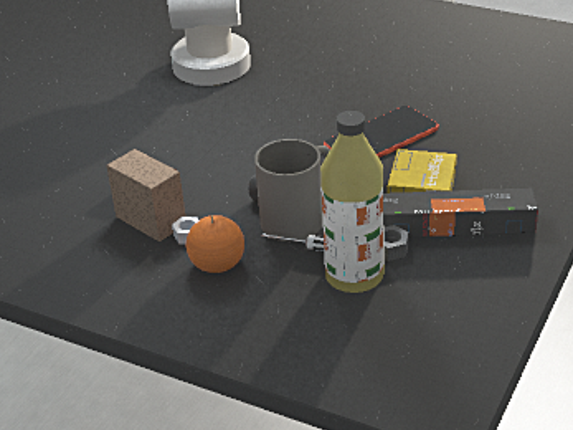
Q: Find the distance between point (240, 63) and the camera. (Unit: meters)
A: 1.61 m
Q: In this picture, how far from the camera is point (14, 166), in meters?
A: 1.46 m
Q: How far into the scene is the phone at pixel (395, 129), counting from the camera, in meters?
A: 1.47 m
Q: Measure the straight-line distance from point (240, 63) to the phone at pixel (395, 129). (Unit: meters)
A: 0.28 m
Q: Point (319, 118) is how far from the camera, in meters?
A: 1.52 m
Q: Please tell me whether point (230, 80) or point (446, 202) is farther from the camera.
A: point (230, 80)
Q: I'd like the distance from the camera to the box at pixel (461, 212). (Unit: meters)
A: 1.27 m
